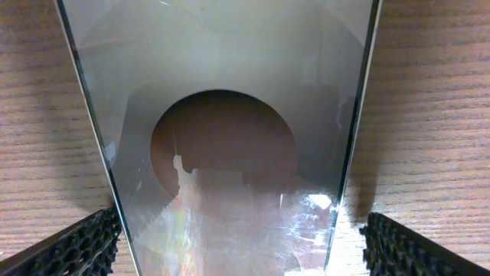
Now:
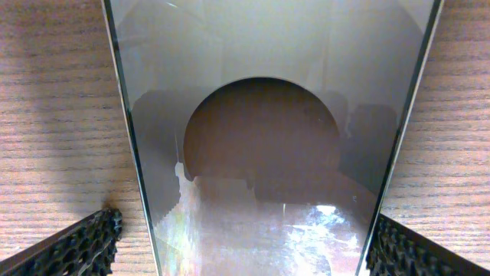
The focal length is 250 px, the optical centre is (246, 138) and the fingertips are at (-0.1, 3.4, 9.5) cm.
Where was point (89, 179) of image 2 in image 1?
[92, 176]
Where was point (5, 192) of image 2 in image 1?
[13, 191]
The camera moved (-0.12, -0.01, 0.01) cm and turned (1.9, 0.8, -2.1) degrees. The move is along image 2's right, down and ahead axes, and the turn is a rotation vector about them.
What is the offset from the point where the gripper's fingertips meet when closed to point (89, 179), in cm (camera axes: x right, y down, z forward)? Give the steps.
Same point in image 1: (92, 176)
Lens distortion: small
Without the rotation = (92, 176) rotated by (-1.9, -0.8, 2.1) degrees = (85, 179)
Shift in x = 85 - 89 = -4 px, too small to triangulate
Estimated depth ≈ 8.8 cm
Right of the camera = (x - centre x) × depth / focal length = (89 - 246) × 8.8 / 250 = -5.5 cm
Down from the camera = (y - centre y) × depth / focal length = (179 - 138) × 8.8 / 250 = 1.4 cm
From the fingertips = (right, down, depth) - fingertips = (-5.5, 1.4, 8.8) - (-0.1, 3.4, 9.5) = (-5.4, -2.0, -0.7) cm
Between the fingers? no
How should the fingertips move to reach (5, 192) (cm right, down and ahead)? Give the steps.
Same point in image 1: (13, 191)
Lens distortion: small
Without the rotation = (13, 191) rotated by (-1.9, -0.8, 2.1) degrees = (3, 192)
Shift in x = 3 - 5 = -2 px, too small to triangulate
Estimated depth ≈ 9.1 cm
Right of the camera = (x - centre x) × depth / focal length = (5 - 246) × 9.1 / 250 = -8.8 cm
Down from the camera = (y - centre y) × depth / focal length = (192 - 138) × 9.1 / 250 = 2.0 cm
From the fingertips = (right, down, depth) - fingertips = (-8.8, 2.0, 9.1) - (-0.1, 3.4, 9.5) = (-8.7, -1.4, -0.4) cm
Between the fingers? no
